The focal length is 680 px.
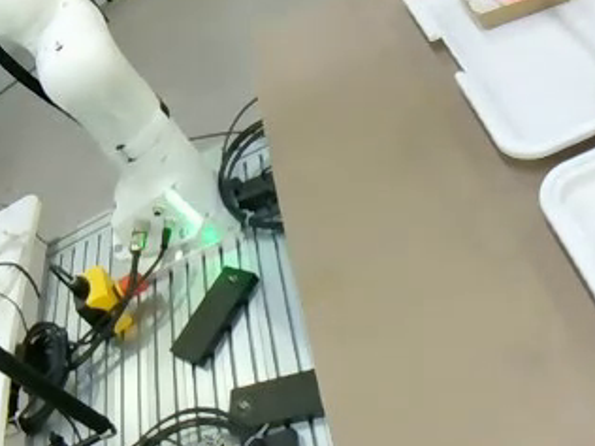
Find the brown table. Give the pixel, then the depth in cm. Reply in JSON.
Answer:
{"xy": [417, 275], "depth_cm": 64.3}

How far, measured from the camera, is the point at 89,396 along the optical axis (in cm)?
95.0

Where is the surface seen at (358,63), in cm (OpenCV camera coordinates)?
(8.1, -22.2, 92.8)

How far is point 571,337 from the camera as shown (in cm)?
52.6

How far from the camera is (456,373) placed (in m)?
0.555

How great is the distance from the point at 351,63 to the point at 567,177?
1.371 ft

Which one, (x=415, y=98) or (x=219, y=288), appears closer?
(x=415, y=98)

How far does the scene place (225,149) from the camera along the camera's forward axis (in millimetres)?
1108

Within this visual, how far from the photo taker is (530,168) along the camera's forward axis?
667 millimetres

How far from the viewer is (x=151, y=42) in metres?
3.427

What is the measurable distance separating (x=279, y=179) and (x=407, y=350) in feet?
1.032

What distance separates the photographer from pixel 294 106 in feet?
3.020

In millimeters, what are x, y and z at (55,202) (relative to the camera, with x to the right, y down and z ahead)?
(-1082, -103, 2925)

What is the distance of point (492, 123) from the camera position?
27.53 inches

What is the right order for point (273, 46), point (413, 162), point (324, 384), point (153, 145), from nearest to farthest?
point (324, 384) < point (413, 162) < point (153, 145) < point (273, 46)

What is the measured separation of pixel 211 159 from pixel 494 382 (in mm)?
750

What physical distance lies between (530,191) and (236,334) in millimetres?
442

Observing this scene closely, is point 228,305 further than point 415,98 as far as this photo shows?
Yes
